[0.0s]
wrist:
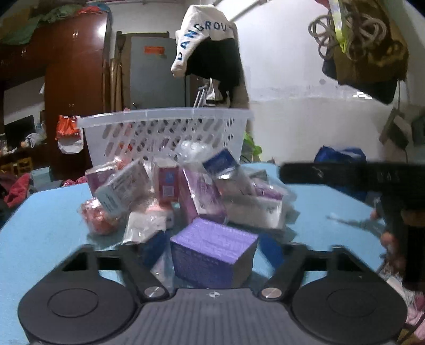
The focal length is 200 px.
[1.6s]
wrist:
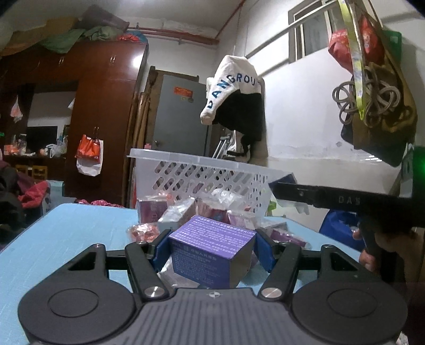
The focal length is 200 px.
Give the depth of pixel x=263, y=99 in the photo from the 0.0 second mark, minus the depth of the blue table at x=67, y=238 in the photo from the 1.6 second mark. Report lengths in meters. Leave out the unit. 0.861
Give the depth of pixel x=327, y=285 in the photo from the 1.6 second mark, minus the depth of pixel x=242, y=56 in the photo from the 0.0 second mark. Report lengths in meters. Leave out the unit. -1.103
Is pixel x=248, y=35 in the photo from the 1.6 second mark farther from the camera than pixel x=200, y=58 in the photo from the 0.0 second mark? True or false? True
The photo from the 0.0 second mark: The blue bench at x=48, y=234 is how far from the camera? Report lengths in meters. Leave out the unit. 0.185
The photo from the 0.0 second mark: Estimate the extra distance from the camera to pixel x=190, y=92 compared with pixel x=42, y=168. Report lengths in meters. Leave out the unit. 0.835
